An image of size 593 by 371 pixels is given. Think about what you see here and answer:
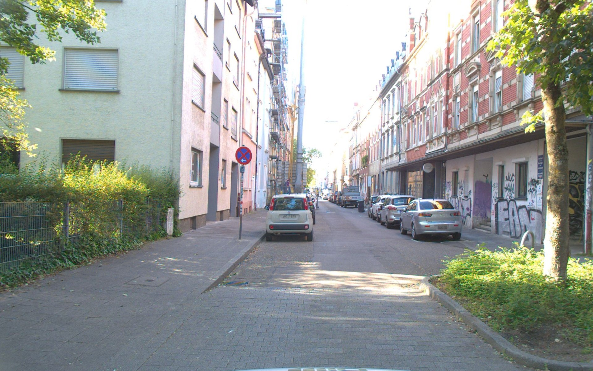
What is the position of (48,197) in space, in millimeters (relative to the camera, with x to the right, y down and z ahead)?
(-4158, 236, 8206)

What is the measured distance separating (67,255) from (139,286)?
70.5 inches

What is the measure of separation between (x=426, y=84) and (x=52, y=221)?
30196mm

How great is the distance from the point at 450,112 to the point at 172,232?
19140 mm

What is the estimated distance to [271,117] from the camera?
5010 cm

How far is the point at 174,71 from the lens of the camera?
1572 centimetres

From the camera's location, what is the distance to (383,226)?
83.8 feet

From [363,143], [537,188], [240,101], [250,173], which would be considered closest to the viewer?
[537,188]

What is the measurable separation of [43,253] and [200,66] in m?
11.2

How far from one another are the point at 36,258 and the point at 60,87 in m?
9.61

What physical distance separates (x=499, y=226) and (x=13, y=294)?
1849 cm

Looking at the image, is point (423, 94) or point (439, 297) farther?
point (423, 94)

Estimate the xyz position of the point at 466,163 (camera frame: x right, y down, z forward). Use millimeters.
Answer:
(8365, -903, 25202)

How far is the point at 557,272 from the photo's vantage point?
7.22 m

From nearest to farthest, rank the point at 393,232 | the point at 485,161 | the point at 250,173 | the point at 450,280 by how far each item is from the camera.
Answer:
the point at 450,280 < the point at 393,232 < the point at 485,161 < the point at 250,173

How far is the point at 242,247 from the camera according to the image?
13.4 meters

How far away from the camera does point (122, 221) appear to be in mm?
11258

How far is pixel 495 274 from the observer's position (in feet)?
24.7

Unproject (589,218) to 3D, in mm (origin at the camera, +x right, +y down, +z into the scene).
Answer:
(8049, 963, 13951)

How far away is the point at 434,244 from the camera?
17094 millimetres

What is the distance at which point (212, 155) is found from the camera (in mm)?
22642

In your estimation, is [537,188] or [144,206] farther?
[537,188]

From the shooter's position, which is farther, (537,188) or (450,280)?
(537,188)
